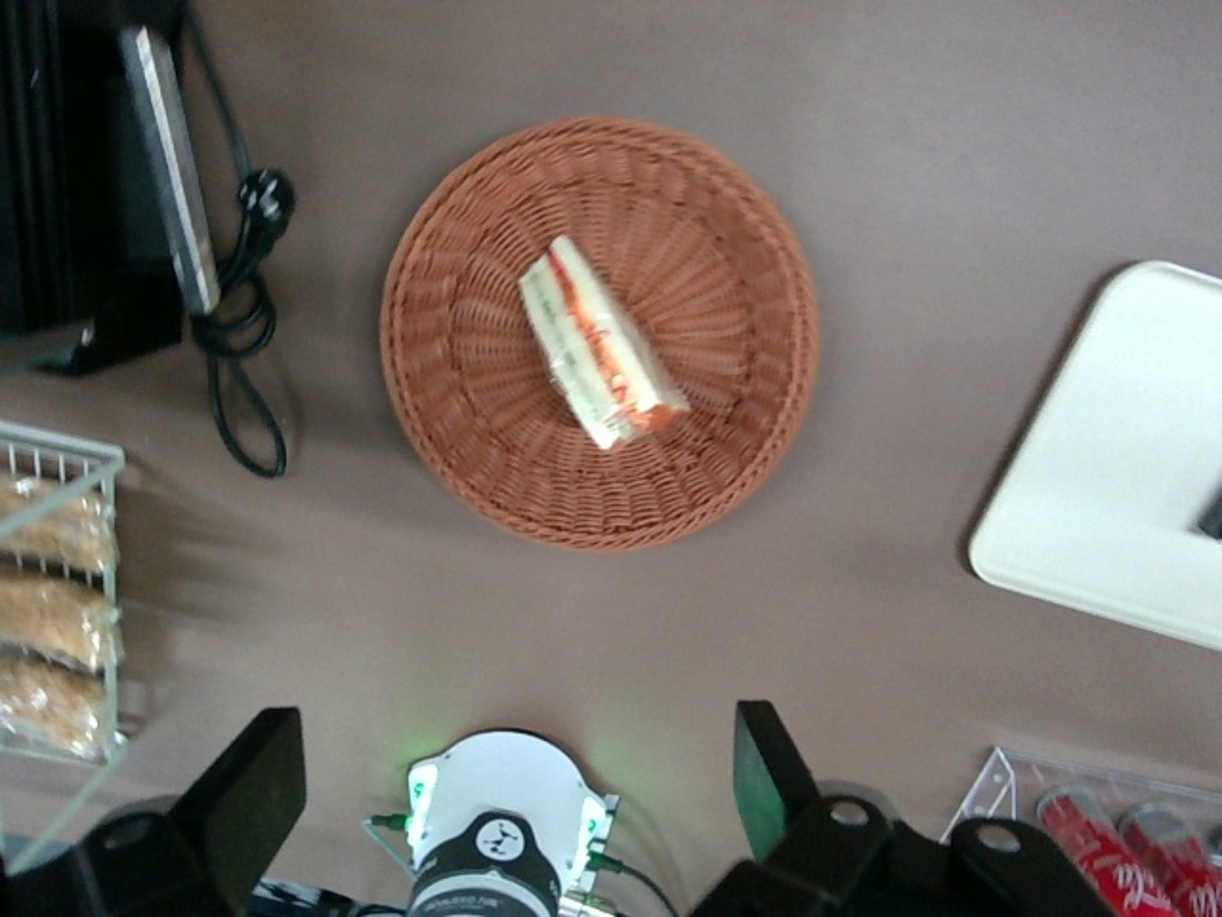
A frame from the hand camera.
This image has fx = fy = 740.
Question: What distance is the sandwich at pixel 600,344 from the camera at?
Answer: 17.9 inches

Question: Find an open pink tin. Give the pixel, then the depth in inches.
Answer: I can't answer that: there isn't an open pink tin in the photo.

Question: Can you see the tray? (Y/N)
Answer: Y

